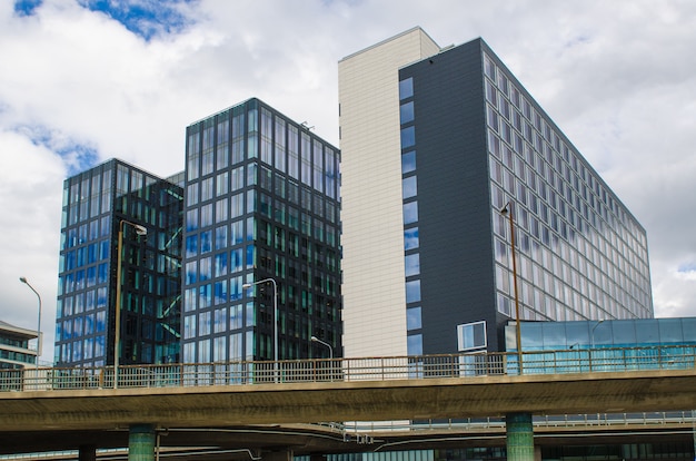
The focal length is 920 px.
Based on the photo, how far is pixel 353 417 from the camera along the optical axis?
54.6 meters

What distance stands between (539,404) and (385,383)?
907 cm

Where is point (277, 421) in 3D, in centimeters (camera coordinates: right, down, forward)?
(-421, 1138, 5500)

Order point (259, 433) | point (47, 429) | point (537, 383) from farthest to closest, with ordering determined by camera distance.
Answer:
point (259, 433), point (47, 429), point (537, 383)

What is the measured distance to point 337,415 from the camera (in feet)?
178

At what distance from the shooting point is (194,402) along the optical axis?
51.6 m

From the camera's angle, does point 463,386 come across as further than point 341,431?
No

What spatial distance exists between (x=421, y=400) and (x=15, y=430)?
84.3 feet

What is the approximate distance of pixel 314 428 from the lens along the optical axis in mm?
74750

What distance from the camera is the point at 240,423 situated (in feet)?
185

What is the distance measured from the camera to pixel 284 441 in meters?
75.1

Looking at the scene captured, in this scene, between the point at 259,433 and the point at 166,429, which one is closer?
the point at 166,429

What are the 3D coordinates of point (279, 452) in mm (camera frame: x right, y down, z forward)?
(-5813, 18857, 78375)

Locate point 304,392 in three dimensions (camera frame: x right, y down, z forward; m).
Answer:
(-2.37, 8.75, 49.84)

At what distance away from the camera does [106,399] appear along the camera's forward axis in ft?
167

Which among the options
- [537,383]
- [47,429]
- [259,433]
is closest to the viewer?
[537,383]

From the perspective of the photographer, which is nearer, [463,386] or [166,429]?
[463,386]

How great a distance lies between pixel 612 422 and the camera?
79.3 meters

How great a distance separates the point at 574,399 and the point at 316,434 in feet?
101

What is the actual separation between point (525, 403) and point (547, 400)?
4.08 ft

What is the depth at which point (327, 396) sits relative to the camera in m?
50.8

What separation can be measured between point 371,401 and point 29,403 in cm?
1911

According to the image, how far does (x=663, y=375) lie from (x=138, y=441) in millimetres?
29683
